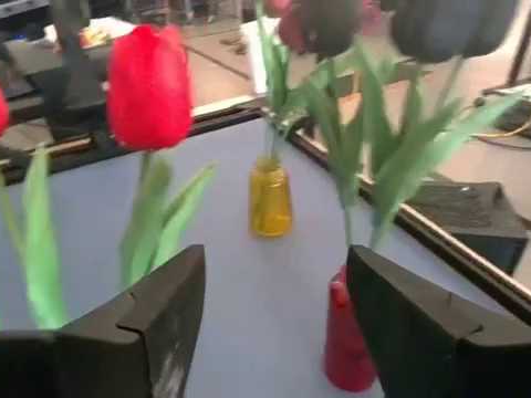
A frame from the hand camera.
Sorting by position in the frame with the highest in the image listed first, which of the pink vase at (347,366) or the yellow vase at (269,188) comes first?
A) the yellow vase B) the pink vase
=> A) the yellow vase
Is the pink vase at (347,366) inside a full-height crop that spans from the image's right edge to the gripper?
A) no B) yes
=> B) yes
